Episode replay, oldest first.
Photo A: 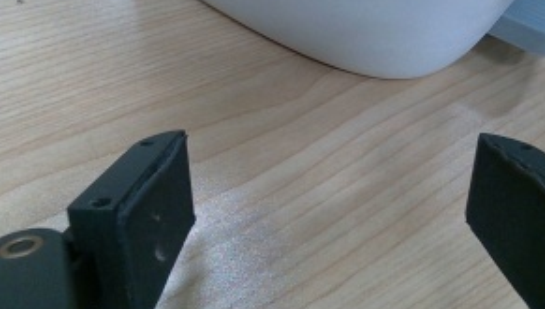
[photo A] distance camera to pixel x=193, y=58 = 16.2 centimeters
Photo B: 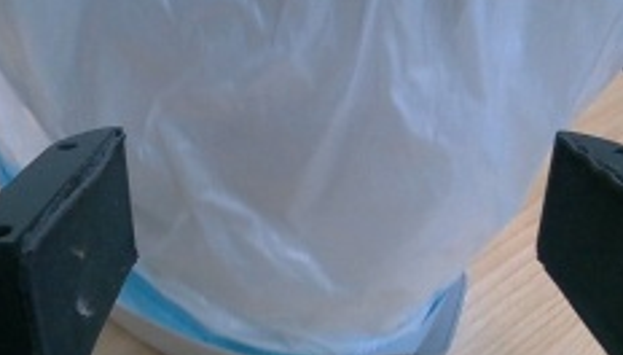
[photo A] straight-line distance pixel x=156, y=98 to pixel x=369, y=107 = 8.1 centimeters
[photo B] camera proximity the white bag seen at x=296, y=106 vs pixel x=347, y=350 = The white bag seen at x=296, y=106
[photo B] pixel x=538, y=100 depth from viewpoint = 15.3 centimeters
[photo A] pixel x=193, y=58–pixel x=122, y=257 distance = 10.5 centimeters
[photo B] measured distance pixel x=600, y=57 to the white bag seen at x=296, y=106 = 8.3 centimeters
